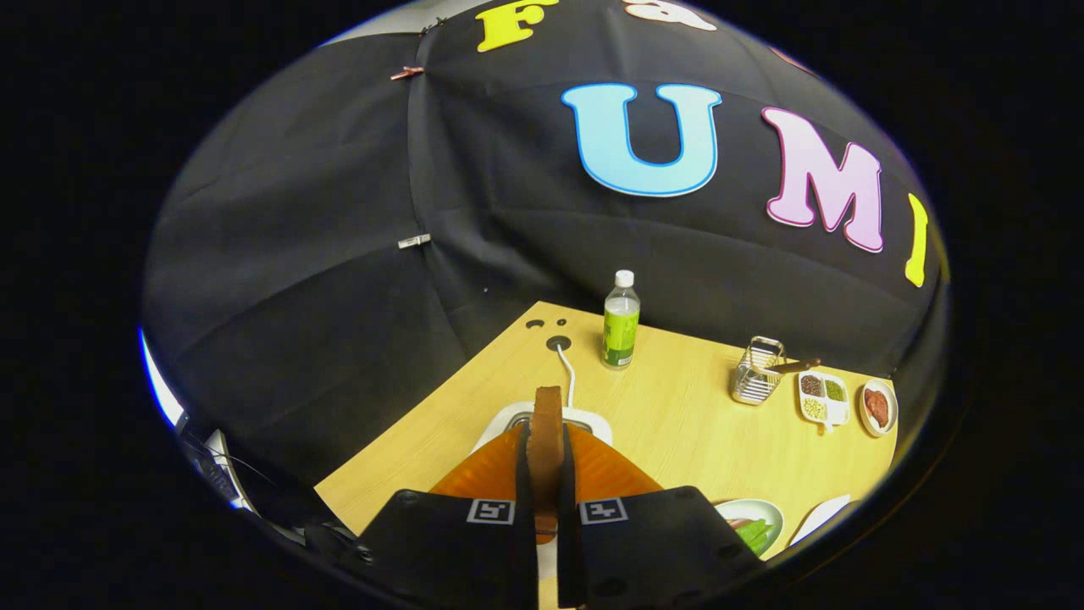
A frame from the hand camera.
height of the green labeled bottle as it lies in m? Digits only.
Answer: 0.22
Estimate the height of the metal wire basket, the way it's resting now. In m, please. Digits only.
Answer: 0.11
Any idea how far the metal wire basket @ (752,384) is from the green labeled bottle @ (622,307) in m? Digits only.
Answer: 0.29
